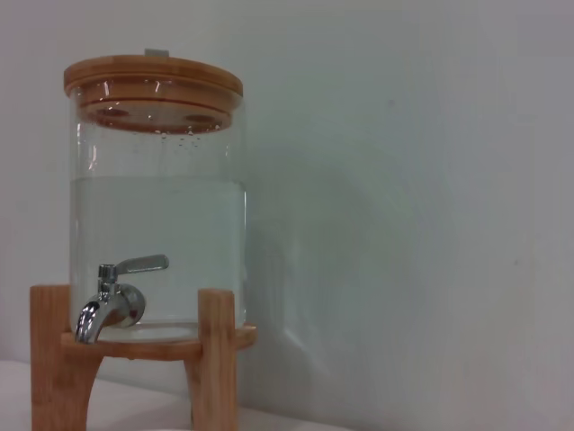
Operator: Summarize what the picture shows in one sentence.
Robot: A clear glass drink dispenser with a wooden lid and a metal spigot sits on a wooden stand, partly filled with clear liquid, in front of a plain wall.
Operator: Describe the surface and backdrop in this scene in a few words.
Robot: White surface against a plain pale wall
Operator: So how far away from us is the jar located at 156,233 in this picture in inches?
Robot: 16.7
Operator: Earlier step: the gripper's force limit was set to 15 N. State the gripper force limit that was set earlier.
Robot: 15 N
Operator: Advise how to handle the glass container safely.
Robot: Keep it upright and avoid knocking it
